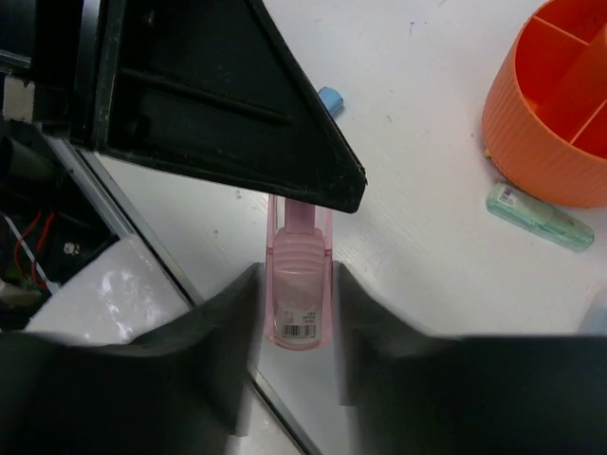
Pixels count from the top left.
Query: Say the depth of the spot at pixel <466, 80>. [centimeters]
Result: 35.7 cm.
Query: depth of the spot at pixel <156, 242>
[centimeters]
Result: About 34.4 cm from the camera.
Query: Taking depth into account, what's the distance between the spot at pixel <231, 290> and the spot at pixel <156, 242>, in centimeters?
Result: roughly 26.1 cm
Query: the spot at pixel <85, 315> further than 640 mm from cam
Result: No
